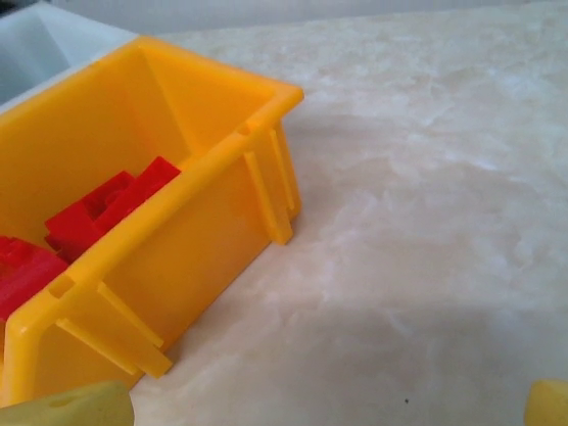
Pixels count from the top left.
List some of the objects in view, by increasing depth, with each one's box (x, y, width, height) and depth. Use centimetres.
1. yellow plastic bin: [0, 37, 302, 368]; 14.5 cm
2. red plastic block: [0, 236, 67, 86]; 17.7 cm
3. red plastic block: [96, 157, 84, 74]; 19.9 cm
4. red plastic block: [46, 172, 88, 91]; 20.2 cm
5. white plastic bin: [0, 3, 136, 110]; 27.8 cm

